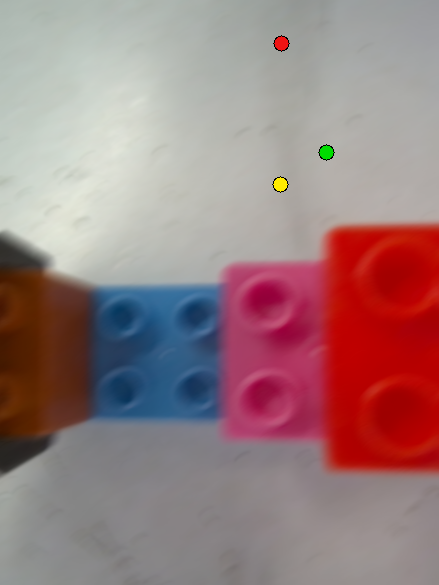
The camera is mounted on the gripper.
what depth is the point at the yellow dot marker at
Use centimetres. Its depth is about 11.6 cm.
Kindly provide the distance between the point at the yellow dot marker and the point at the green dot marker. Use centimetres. ~1.4 cm
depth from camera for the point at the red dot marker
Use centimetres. 12.2 cm, roughly.
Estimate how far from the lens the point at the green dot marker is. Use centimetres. Close to 11.5 cm.
